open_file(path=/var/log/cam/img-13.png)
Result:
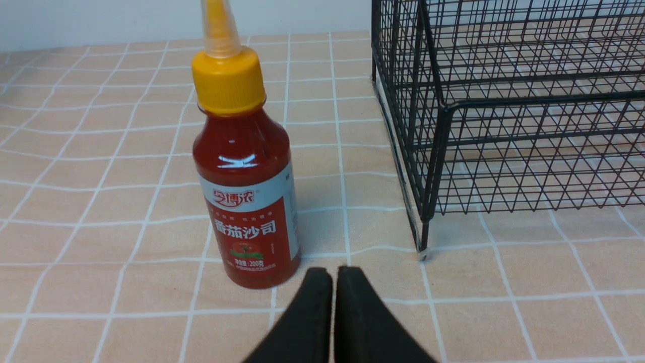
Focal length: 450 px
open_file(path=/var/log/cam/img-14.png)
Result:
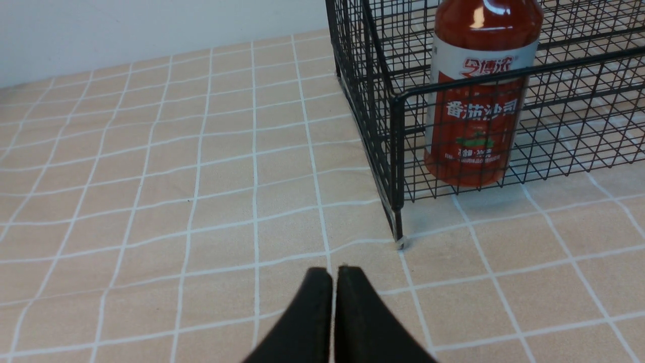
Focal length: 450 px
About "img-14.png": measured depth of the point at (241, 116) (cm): 43
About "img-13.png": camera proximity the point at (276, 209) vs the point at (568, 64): point at (276, 209)
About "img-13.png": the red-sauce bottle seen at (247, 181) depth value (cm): 22
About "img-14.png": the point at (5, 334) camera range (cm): 28
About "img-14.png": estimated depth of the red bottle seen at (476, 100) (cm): 23
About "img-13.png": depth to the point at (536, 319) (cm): 26
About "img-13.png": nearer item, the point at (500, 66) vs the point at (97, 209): point at (97, 209)
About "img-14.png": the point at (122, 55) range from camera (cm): 54
